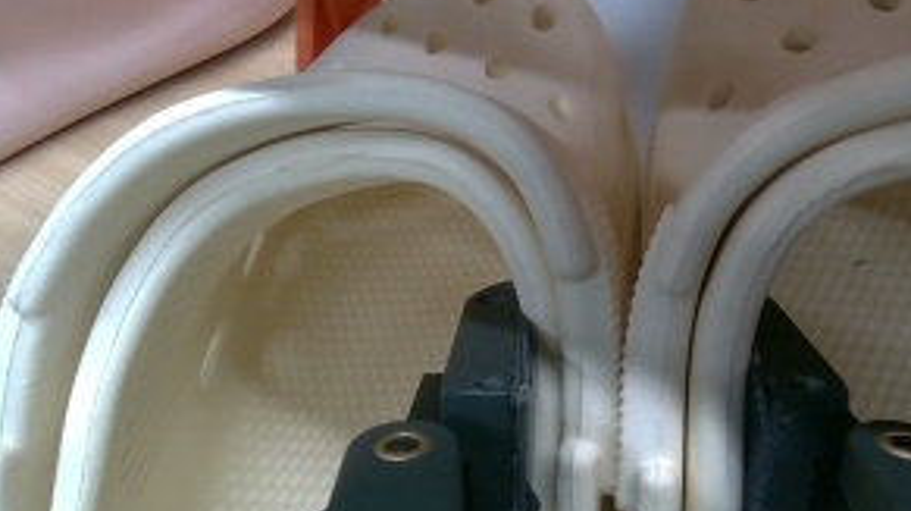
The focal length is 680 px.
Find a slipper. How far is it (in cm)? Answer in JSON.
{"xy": [120, 434], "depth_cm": 11.2}
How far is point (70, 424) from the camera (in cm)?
10.4
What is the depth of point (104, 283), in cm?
10.0
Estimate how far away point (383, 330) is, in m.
0.181
